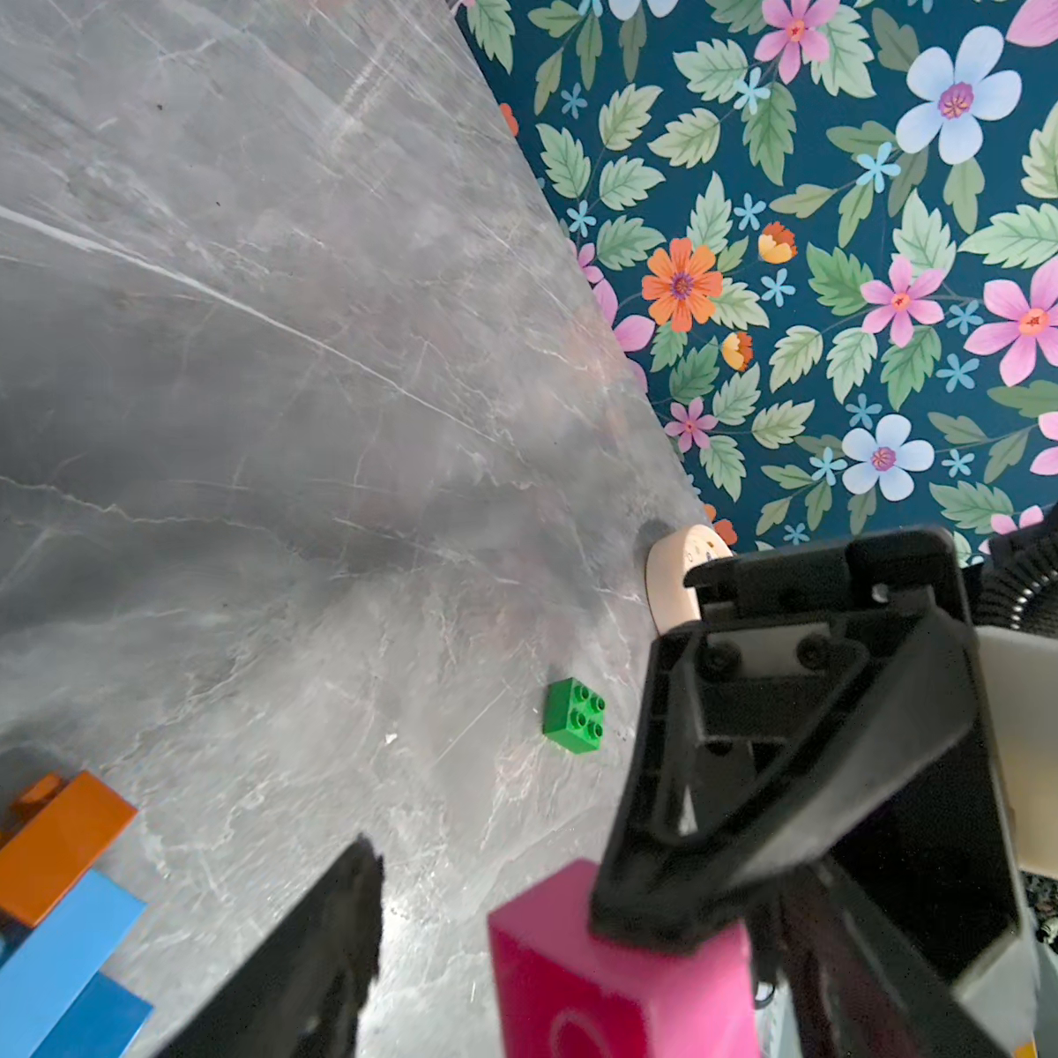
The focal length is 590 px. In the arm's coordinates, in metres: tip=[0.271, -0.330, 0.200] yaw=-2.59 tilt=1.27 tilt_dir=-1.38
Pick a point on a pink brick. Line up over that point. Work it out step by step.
Pink brick: at (594, 997)
Spot straight below the gripper: (593, 866)
Offset right in the picture ≈ -0.011 m
Offset up in the picture ≈ -0.016 m
Picture right, in the arm's axes = (cos(yaw), sin(yaw)) = (cos(-2.59), sin(-2.59)) = (-0.852, -0.524)
Picture up, in the arm's axes = (-sin(yaw), cos(yaw)) = (0.524, -0.852)
Move = offset right · picture right + offset up · picture up = -0.011 · (-0.852, -0.524) + (-0.016) · (0.524, -0.852) = (0.001, 0.019) m
Goal = tip + move = (0.271, -0.330) + (0.001, 0.019) = (0.272, -0.311) m
Length of the move = √(0.001² + 0.019²) = 0.019 m
Lined up to begin with (within 0.02 m)? 0.019 < 0.02, so yes
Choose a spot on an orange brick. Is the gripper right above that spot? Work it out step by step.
Orange brick: at (35, 865)
Spot straight below the gripper: (593, 866)
Offset right in the picture ≈ -0.047 m
Offset up in the picture ≈ 0.011 m
Picture right, in the arm's axes = (cos(yaw), sin(yaw)) = (cos(-2.59), sin(-2.59)) = (-0.852, -0.524)
Picture up, in the arm's axes = (-sin(yaw), cos(yaw)) = (0.524, -0.852)
Move = offset right · picture right + offset up · picture up = -0.047 · (-0.852, -0.524) + 0.011 · (0.524, -0.852) = (0.046, 0.015) m
Goal = tip + move = (0.271, -0.330) + (0.046, 0.015) = (0.317, -0.315) m
Length of the move = √(0.046² + 0.015²) = 0.048 m
Lined up (within 0.02 m)? 0.048 ≥ 0.02, so no
